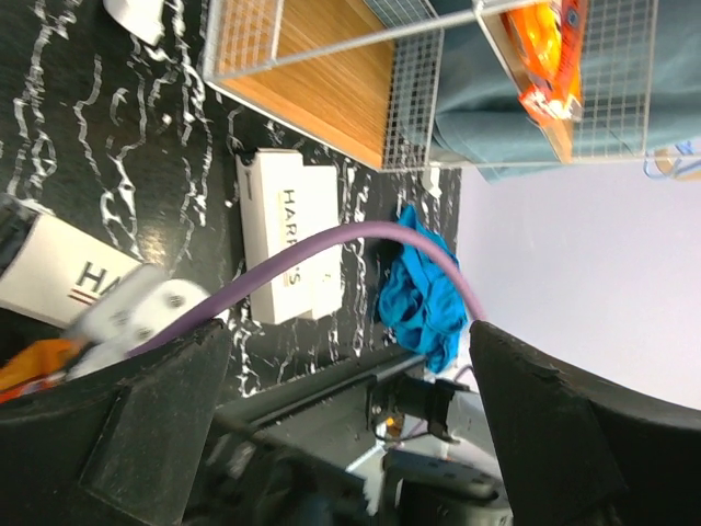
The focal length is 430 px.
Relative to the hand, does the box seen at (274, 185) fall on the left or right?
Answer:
left
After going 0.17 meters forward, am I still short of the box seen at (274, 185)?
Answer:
Yes
